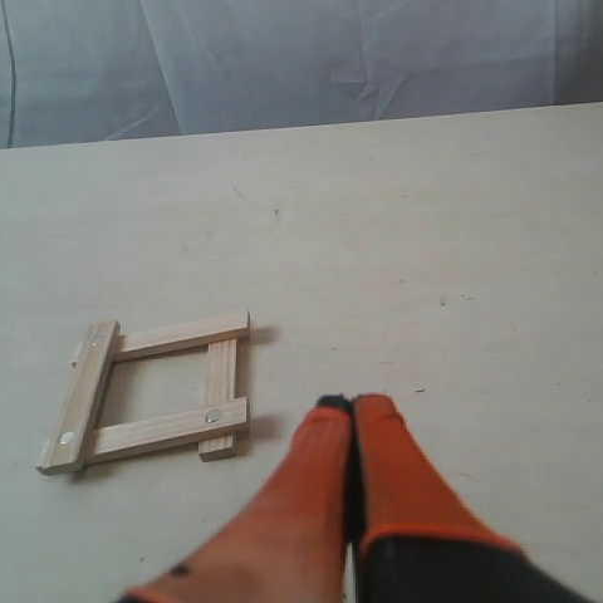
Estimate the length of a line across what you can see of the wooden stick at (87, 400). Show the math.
Real span ≈ 2.1 cm
Edges: (68, 393), (101, 405)
Span in pixels = √((101 - 68)² + (405 - 393)²) = 35 px
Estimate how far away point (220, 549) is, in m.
0.068
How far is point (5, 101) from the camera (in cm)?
80.7
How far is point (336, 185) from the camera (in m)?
0.562
